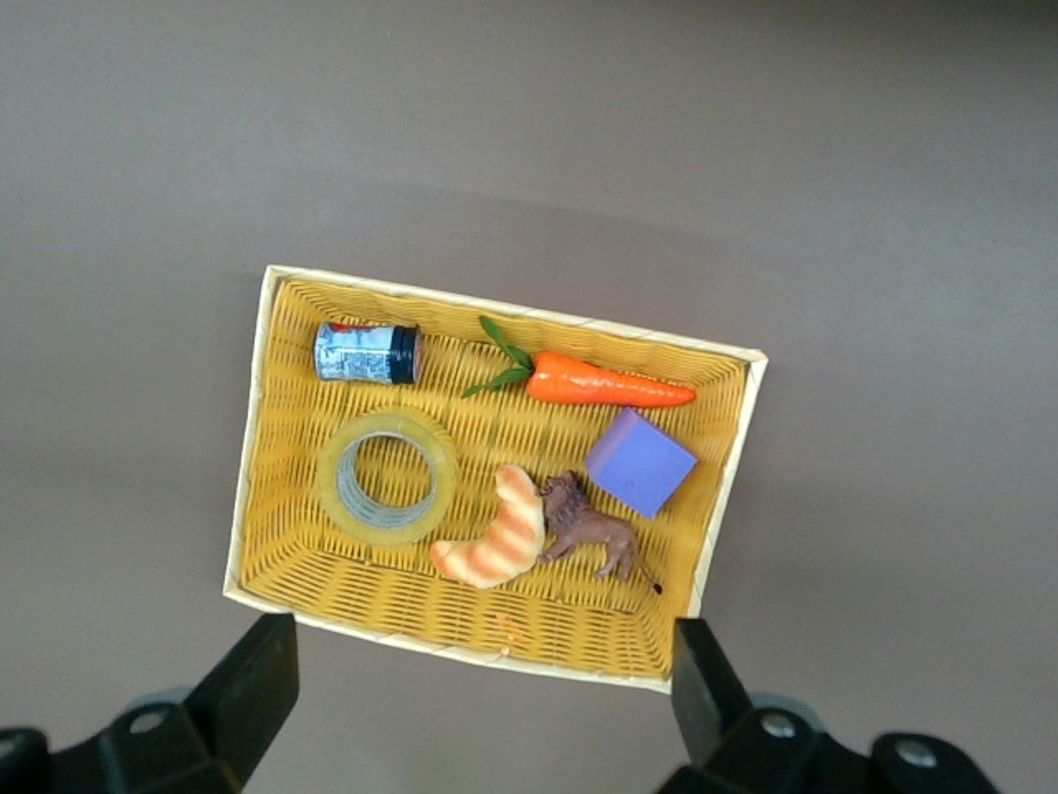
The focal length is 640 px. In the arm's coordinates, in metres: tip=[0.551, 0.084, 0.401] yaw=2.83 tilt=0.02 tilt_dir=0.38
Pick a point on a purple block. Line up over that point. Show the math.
Purple block: pixel (637, 462)
Spot straight below the gripper: (523, 409)
Gap right in the picture ≈ 0.088 m
Gap up in the picture ≈ -0.033 m
Picture right, in the arm's axes = (cos(yaw), sin(yaw)) = (cos(2.83), sin(2.83)) = (-0.952, 0.307)
Picture up, in the arm's axes = (-sin(yaw), cos(yaw)) = (-0.307, -0.952)
Move = gap right × picture right + gap up × picture up = 0.088 × (-0.952, 0.307) + (-0.033) × (-0.307, -0.952) = (-0.074, 0.058) m
Goal = tip + move = (0.551, 0.084) + (-0.074, 0.058) = (0.477, 0.142) m
Length of the move = √((-0.074)² + 0.058²) = 0.094 m
Lined up before moving (within 0.02 m)? 0.094 ≥ 0.02, so no
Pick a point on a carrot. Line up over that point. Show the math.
Carrot: pixel (556, 379)
Spot straight below the gripper: (523, 409)
Gap right in the picture ≈ 0.027 m
Gap up in the picture ≈ 0.030 m
Picture right, in the arm's axes = (cos(yaw), sin(yaw)) = (cos(2.83), sin(2.83)) = (-0.952, 0.307)
Picture up, in the arm's axes = (-sin(yaw), cos(yaw)) = (-0.307, -0.952)
Move = gap right × picture right + gap up × picture up = 0.027 × (-0.952, 0.307) + 0.030 × (-0.307, -0.952) = (-0.035, -0.020) m
Goal = tip + move = (0.551, 0.084) + (-0.035, -0.020) = (0.516, 0.064) m
Length of the move = √((-0.035)² + (-0.020)²) = 0.040 m
Lined up before moving (within 0.02 m)? 0.040 ≥ 0.02, so no
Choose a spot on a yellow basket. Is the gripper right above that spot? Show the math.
Yellow basket: pixel (556, 621)
Spot straight below the gripper: (523, 409)
Gap right in the picture ≈ 0.026 m
Gap up in the picture ≈ -0.183 m
Picture right, in the arm's axes = (cos(yaw), sin(yaw)) = (cos(2.83), sin(2.83)) = (-0.952, 0.307)
Picture up, in the arm's axes = (-sin(yaw), cos(yaw)) = (-0.307, -0.952)
Move = gap right × picture right + gap up × picture up = 0.026 × (-0.952, 0.307) + (-0.183) × (-0.307, -0.952) = (0.031, 0.182) m
Goal = tip + move = (0.551, 0.084) + (0.031, 0.182) = (0.582, 0.266) m
Length of the move = √(0.031² + 0.182²) = 0.185 m
Lined up (within 0.02 m)? 0.185 ≥ 0.02, so no
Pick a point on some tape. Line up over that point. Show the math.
Tape: pixel (372, 521)
Spot straight below the gripper: (523, 409)
Gap right in the picture ≈ -0.125 m
Gap up in the picture ≈ -0.086 m
Picture right, in the arm's axes = (cos(yaw), sin(yaw)) = (cos(2.83), sin(2.83)) = (-0.952, 0.307)
Picture up, in the arm's axes = (-sin(yaw), cos(yaw)) = (-0.307, -0.952)
Move = gap right × picture right + gap up × picture up = -0.125 × (-0.952, 0.307) + (-0.086) × (-0.307, -0.952) = (0.145, 0.043) m
Goal = tip + move = (0.551, 0.084) + (0.145, 0.043) = (0.696, 0.127) m
Length of the move = √(0.145² + 0.043²) = 0.151 m
Lined up before moving (within 0.02 m)? 0.151 ≥ 0.02, so no
